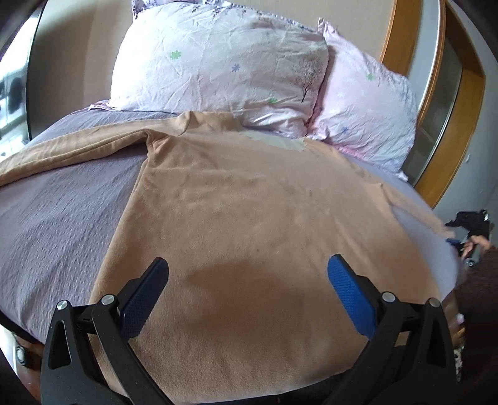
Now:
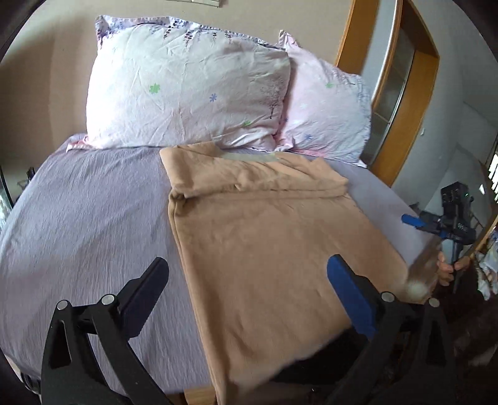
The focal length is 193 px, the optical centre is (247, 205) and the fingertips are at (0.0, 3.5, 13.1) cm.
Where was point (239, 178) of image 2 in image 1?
[249, 155]
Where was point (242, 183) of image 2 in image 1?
[251, 161]
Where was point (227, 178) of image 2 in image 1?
[233, 149]
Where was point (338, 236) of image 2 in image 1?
[360, 241]
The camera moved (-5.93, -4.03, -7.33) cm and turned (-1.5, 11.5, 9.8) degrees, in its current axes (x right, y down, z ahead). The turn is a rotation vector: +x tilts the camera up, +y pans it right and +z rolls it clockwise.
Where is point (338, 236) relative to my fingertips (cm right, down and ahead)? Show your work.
In image 1: (360, 241)
Lens distortion: too large to triangulate
Estimated depth ~ 30.5 cm
Right of the camera ~ 15.9 cm
Down from the camera ~ 5.5 cm
Offset = (right, down, depth) - fingertips = (15.9, 5.5, 30.5) - (0.0, 3.5, 13.1) = (15.9, 2.0, 17.4) cm
If I closed now, would that point be between the fingertips? no
